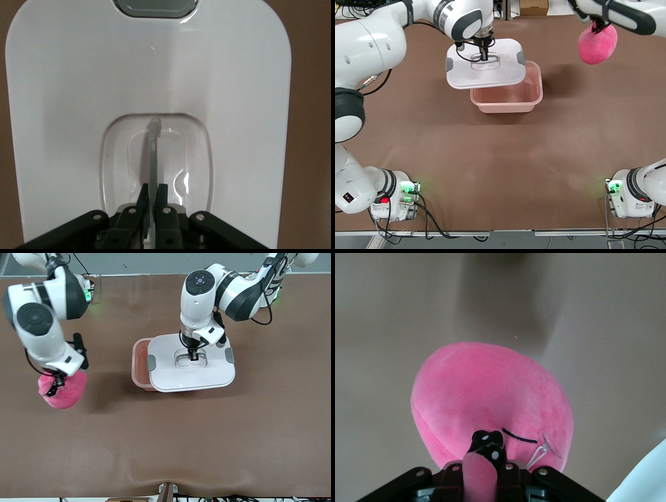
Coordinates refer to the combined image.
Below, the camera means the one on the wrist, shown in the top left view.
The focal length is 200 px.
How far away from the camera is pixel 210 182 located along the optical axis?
0.164 meters

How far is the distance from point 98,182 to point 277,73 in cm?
16.6

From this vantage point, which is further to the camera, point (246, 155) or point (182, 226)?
point (246, 155)

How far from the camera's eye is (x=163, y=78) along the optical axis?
0.493ft

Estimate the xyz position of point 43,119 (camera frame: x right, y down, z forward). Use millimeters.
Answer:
(-92, -5, 148)

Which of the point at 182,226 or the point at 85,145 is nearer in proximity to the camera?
the point at 182,226

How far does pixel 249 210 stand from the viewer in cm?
17.1

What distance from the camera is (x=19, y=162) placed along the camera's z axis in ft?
0.495

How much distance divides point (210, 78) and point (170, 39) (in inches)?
1.64

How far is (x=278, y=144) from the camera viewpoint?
166mm

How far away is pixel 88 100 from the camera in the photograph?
0.493 feet

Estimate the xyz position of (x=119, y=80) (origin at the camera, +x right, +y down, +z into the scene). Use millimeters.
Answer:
(-36, -35, 149)

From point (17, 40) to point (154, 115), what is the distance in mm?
107

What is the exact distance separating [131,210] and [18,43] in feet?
0.445

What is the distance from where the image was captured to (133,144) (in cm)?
15.8

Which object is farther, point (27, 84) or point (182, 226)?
point (27, 84)

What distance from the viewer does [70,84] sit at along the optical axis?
0.482 ft
